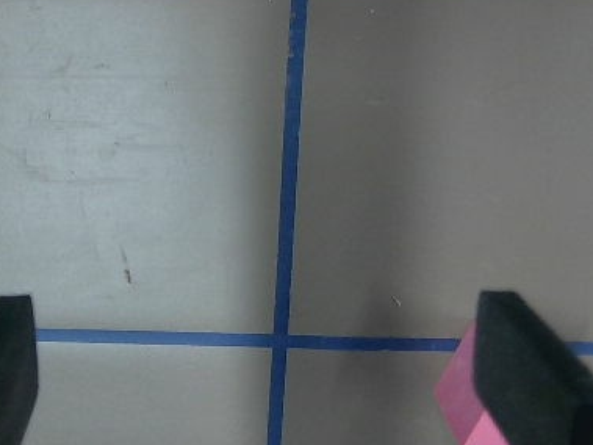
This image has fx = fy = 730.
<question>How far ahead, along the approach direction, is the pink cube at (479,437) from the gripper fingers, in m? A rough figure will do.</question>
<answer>0.25 m from the fingertips.</answer>
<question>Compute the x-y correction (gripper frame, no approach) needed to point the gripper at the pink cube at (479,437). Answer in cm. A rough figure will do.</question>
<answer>Move the gripper 15 cm to the right and 20 cm down.</answer>
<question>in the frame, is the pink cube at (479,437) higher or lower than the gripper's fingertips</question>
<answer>In the frame, the pink cube at (479,437) appears lower than the gripper's fingertips.</answer>
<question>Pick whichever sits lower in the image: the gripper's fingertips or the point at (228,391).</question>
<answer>The point at (228,391) is lower in the image.</answer>
